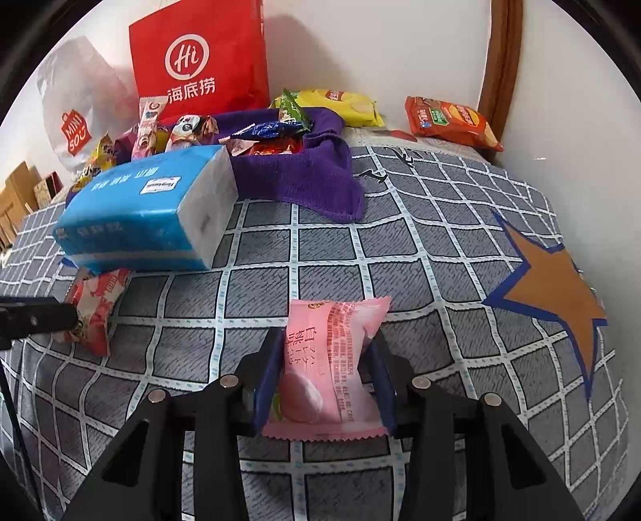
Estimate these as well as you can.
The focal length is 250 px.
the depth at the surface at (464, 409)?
6.3 cm.
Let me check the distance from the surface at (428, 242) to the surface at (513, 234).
10.9 cm.
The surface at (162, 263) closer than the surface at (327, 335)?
No.
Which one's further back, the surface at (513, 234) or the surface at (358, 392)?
The surface at (513, 234).
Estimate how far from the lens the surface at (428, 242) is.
16.8 cm.
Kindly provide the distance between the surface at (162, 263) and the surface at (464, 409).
18.1 cm.
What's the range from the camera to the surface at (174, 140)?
19.5 cm.
